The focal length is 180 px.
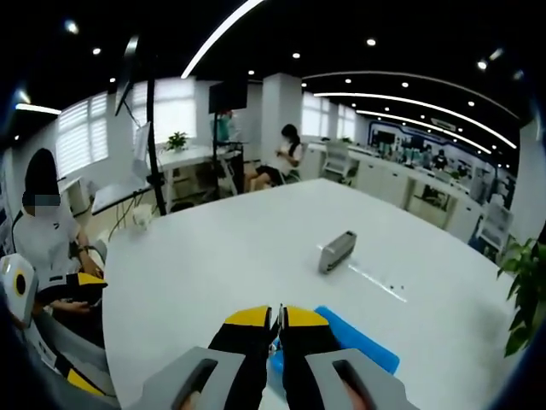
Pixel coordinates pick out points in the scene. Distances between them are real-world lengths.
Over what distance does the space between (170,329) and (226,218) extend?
414 mm

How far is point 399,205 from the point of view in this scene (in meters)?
2.080

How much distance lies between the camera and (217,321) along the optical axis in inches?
10.66

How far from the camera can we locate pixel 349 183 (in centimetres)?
275.4

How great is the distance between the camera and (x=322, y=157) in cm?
290.4

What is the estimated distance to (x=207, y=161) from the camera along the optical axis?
1898 millimetres

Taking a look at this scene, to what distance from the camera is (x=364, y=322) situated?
27.1cm

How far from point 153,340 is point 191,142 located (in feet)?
14.313

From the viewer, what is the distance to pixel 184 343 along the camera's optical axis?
0.721 feet

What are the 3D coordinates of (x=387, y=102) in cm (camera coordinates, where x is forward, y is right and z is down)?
(386.5, 347.3, -362.3)

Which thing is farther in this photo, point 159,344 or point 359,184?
point 359,184

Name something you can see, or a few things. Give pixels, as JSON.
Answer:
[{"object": "tweezers", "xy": [277, 324]}]

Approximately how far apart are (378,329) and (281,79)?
4401 millimetres

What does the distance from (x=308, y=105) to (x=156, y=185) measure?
222.51 inches

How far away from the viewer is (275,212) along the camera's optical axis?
655 mm

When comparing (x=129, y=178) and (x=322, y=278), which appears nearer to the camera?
(x=322, y=278)

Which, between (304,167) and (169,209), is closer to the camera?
(169,209)

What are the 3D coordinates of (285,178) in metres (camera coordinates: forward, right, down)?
(2.234, 0.130, -0.523)
